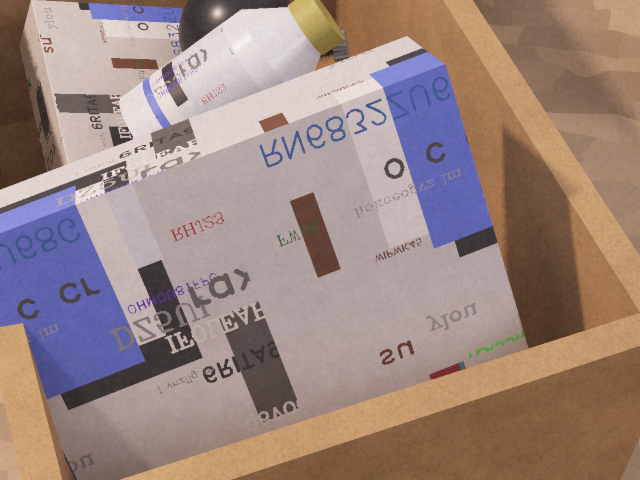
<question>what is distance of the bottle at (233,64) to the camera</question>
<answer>Looks like 22.6 inches.</answer>
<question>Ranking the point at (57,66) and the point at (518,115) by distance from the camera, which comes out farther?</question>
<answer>The point at (57,66) is the more distant one.</answer>
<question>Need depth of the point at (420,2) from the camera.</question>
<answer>It's 24.4 inches away.</answer>
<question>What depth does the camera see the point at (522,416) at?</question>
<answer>18.8 inches.</answer>
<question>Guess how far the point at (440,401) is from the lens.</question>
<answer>Depth: 17.7 inches.</answer>
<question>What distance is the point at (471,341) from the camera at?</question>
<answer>Depth: 20.2 inches.</answer>
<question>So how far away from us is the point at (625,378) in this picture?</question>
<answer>It's 19.1 inches away.</answer>
